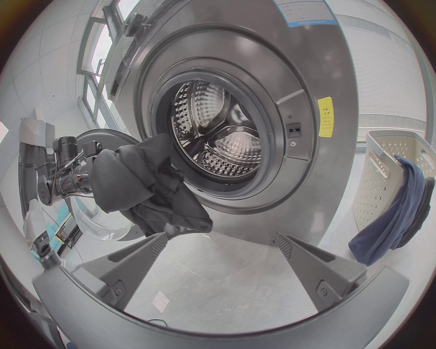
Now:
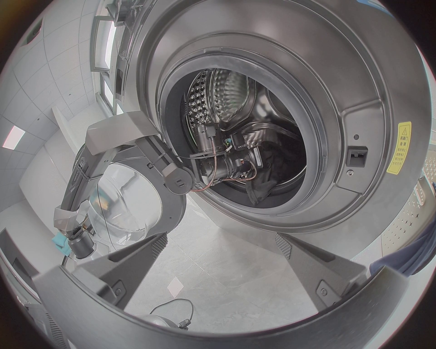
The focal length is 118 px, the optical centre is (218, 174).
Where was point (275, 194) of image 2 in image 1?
[246, 180]
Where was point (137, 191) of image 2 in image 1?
hidden
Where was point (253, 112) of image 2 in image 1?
[227, 118]
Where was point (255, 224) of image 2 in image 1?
[232, 211]
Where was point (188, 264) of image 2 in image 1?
[172, 265]
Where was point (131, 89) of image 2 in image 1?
[127, 91]
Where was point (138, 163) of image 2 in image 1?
hidden
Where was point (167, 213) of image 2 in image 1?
hidden
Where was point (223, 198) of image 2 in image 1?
[203, 189]
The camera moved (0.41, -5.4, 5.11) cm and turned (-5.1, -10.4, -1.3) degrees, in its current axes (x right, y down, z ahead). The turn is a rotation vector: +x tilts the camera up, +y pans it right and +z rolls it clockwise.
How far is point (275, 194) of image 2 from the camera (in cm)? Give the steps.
Same point in image 1: (246, 180)
Lens distortion: too large to triangulate
Depth by eye ≈ 25.3 cm
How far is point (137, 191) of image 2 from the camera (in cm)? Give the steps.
Same point in image 1: hidden, so can't triangulate
Depth by eye ≈ 31.1 cm
